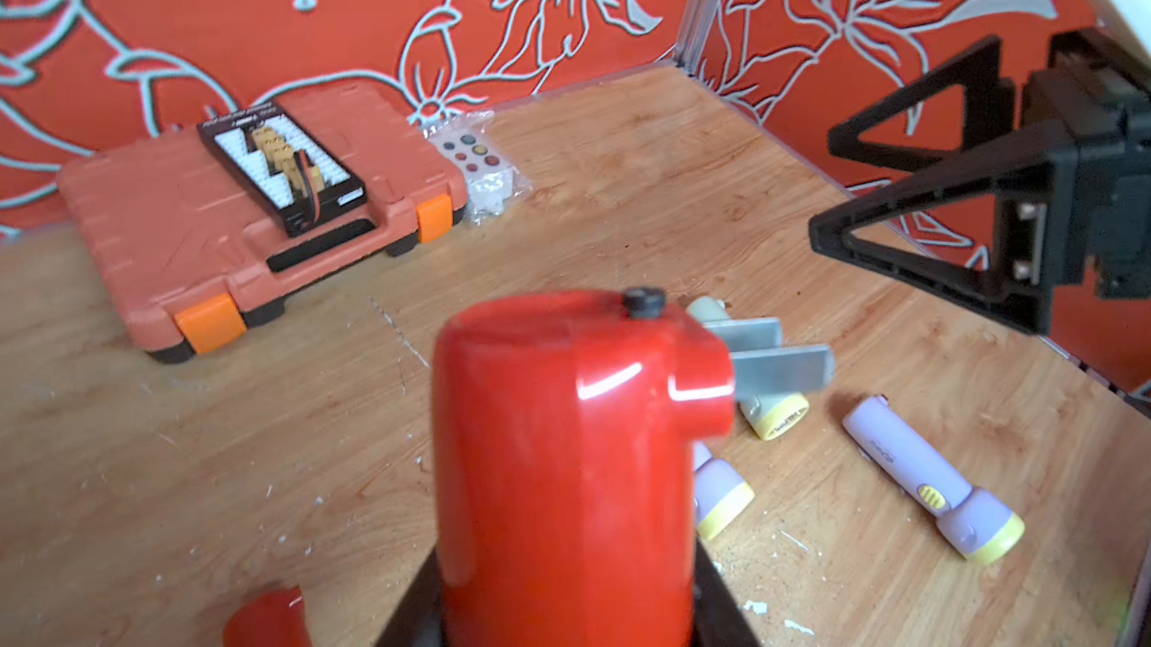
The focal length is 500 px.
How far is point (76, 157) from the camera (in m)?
0.410
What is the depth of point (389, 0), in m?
0.493
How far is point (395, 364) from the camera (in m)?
0.390
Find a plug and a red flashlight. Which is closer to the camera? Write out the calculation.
Plug: at (778, 355), depth ≈ 8.0 cm
Red flashlight: at (566, 475), depth ≈ 5.7 cm
Compare the depths: 5.7 < 8.0
Closer: red flashlight
